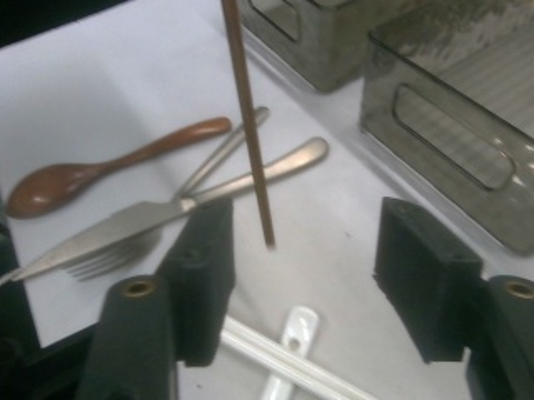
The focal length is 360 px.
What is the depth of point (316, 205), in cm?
25.0
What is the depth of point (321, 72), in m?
0.295
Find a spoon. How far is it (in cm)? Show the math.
Pixel: (55, 184)
Edges: (7, 206), (213, 118)
Apparent span = sqrt((213 - 7)^2 + (206 - 118)^2) = 224 px
Real span ≈ 16.6 cm
Depth = focal length * real span / apparent span = 360 * 16.6 / 224 = 26.7 cm
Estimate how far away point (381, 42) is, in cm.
22.0
